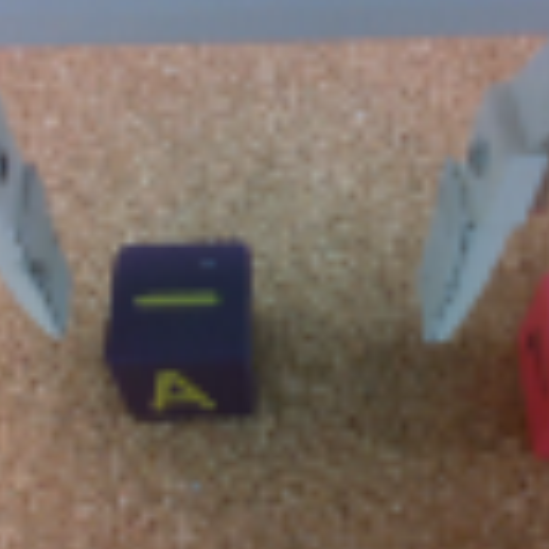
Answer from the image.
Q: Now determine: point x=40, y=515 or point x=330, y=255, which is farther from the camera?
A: point x=330, y=255
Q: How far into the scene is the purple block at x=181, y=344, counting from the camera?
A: 0.184m
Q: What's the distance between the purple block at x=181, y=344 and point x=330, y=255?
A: 0.072m
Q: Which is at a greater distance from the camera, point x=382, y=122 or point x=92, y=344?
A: point x=382, y=122
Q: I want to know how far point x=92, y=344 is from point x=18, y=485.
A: 0.044m
